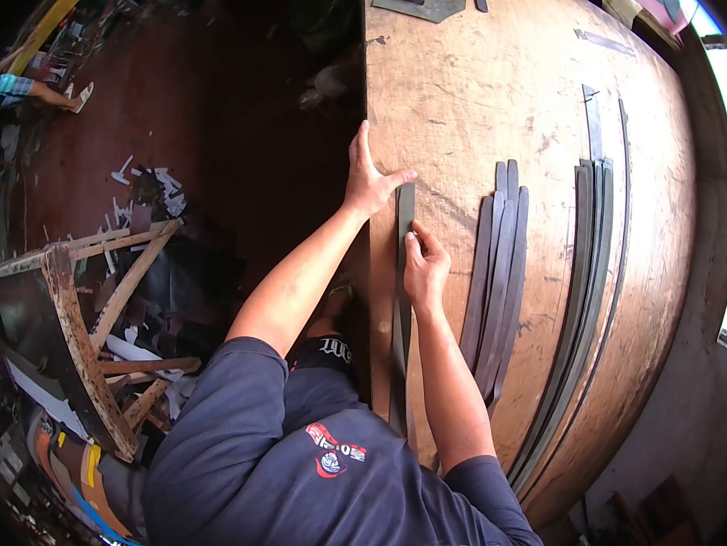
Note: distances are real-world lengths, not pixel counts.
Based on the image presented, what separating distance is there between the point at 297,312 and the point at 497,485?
35.0 cm

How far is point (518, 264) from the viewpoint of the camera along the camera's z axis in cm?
47.5

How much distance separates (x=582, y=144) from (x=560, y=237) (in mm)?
224

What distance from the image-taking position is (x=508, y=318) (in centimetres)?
50.5

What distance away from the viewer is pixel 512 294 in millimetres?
490

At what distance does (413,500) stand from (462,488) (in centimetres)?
9.9

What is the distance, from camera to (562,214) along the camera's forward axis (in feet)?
1.51

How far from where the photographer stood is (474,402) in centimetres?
35.0

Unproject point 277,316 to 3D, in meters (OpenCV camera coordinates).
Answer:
(-0.103, 0.051, 0.319)

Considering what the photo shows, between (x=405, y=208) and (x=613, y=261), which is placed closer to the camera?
(x=405, y=208)

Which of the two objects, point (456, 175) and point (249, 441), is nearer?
point (249, 441)

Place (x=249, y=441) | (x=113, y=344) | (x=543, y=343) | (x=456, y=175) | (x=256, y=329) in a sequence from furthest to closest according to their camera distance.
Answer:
(x=113, y=344) > (x=543, y=343) > (x=456, y=175) > (x=256, y=329) > (x=249, y=441)

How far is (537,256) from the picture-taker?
480mm

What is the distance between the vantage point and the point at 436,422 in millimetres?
365

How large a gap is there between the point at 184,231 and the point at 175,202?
0.564 feet

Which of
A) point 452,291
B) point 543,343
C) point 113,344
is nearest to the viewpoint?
point 452,291

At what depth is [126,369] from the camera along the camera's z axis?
28.63 inches

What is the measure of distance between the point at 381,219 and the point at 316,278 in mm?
160

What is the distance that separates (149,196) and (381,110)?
1507mm

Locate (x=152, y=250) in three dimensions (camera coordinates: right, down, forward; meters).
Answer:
(-0.917, -0.103, 0.962)

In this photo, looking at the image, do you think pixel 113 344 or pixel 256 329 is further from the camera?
pixel 113 344

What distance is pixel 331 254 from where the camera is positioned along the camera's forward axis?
388 mm

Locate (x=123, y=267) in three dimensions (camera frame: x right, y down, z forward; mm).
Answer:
(-1301, -39, 1099)
